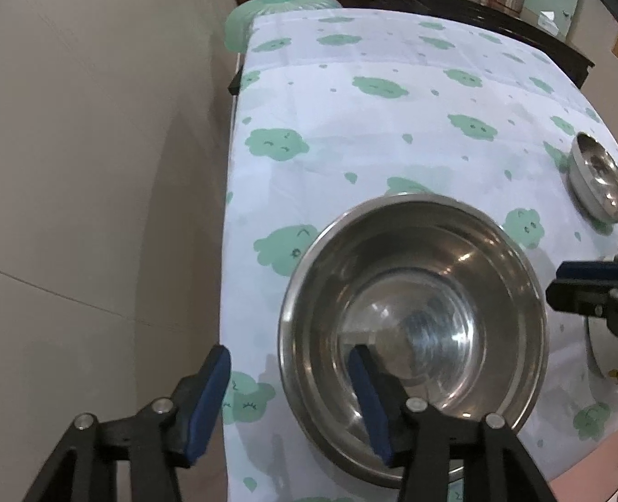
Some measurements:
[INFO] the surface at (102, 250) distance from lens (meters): 0.35
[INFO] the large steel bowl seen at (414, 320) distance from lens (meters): 0.18
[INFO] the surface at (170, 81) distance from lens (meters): 0.60
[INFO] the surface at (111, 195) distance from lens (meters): 0.38
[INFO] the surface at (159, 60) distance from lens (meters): 0.54
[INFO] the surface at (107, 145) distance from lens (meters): 0.37
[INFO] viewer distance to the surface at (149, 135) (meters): 0.51
